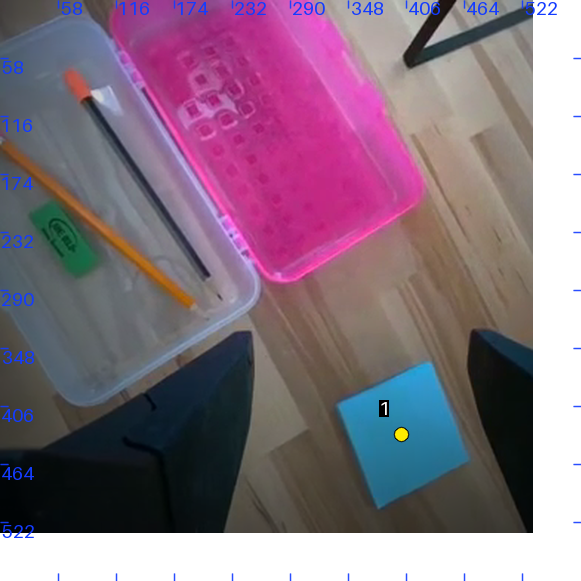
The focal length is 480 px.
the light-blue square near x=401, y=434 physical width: 0.081 meters
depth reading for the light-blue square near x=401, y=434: 0.344 meters
